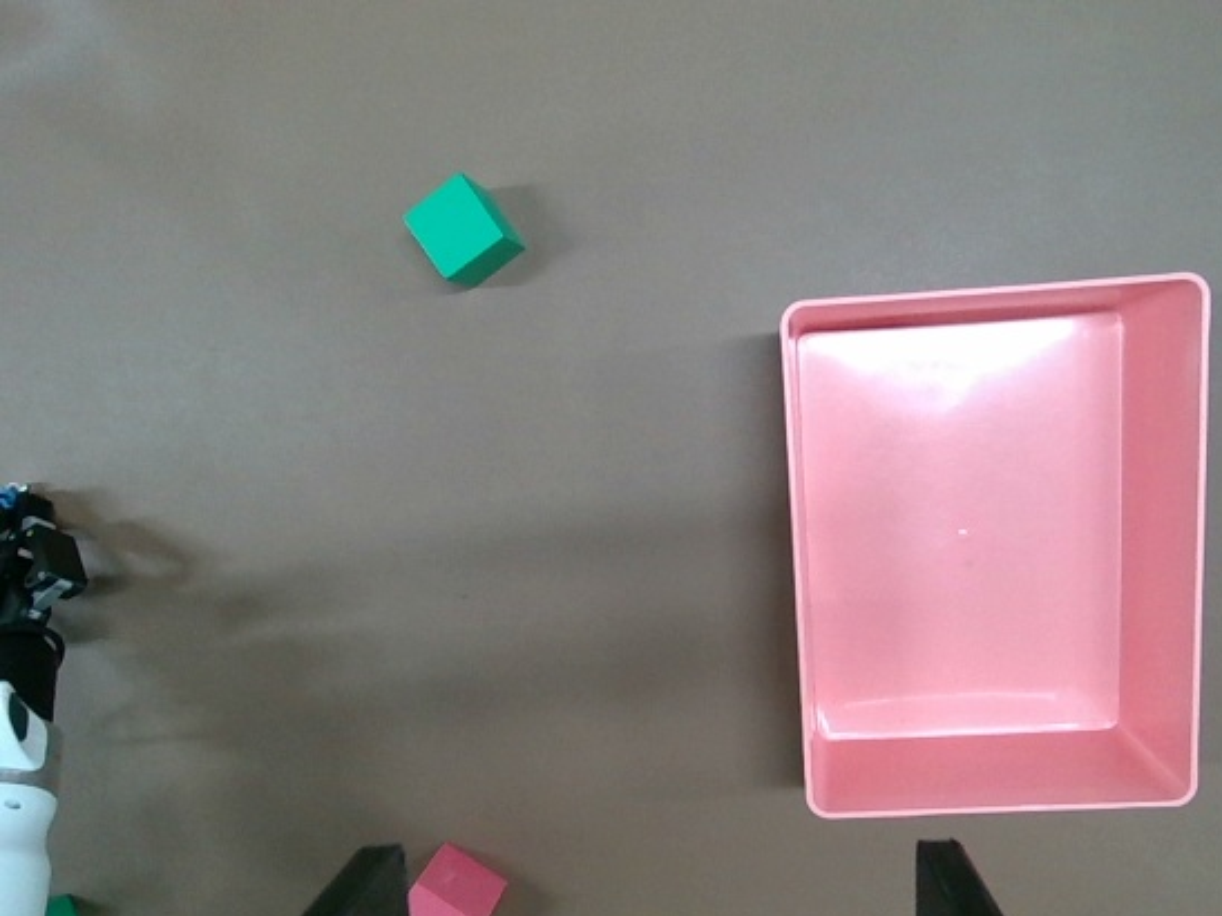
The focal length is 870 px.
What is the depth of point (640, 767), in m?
0.67
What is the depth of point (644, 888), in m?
0.68
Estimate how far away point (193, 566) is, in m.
0.66
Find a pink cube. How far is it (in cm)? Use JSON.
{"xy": [454, 899], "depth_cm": 63.9}
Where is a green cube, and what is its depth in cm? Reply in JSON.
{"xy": [459, 224], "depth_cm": 55.5}
